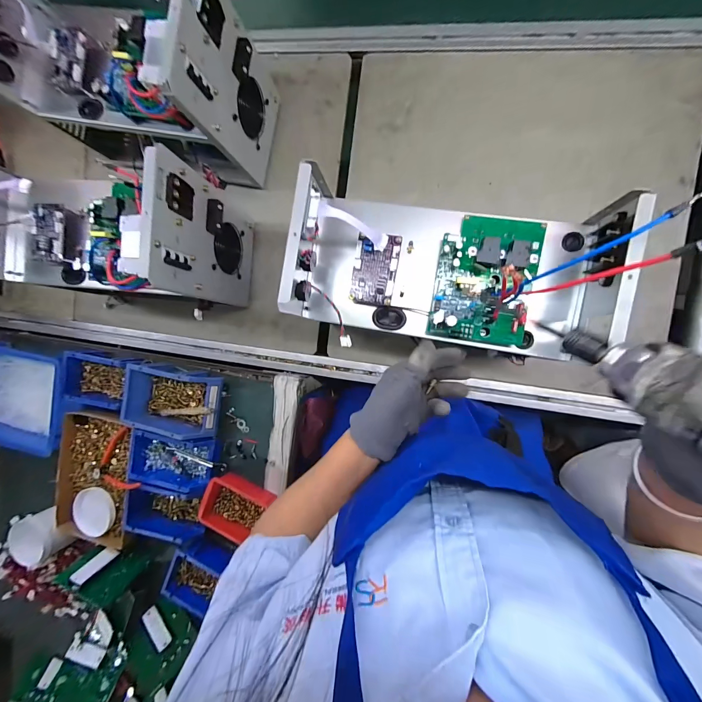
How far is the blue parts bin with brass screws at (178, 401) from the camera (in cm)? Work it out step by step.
Opposite edges: (122, 395), (220, 408)
Actual span ≈ 20.1 cm
Span in the image = sqrt((220 - 122)^2 + (408 - 395)^2) = 99 px
Focal length ≈ 320 px
Distance = focal length * actual span / span in the image = 320 * 20.1 / 99 = 65.0 cm
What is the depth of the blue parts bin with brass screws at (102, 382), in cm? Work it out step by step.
Opposite edges: (63, 360), (142, 360)
Actual span ≈ 16.7 cm
Span in the image = 142 - 63 = 79 px
Distance = focal length * actual span / span in the image = 320 * 16.7 / 79 = 67.6 cm
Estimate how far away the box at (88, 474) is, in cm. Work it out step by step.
Opposite edges: (98, 412), (90, 541)
Actual span ≈ 28.1 cm
Span in the image = sqrt((98 - 90)^2 + (541 - 412)^2) = 129 px
Distance = focal length * actual span / span in the image = 320 * 28.1 / 129 = 69.7 cm
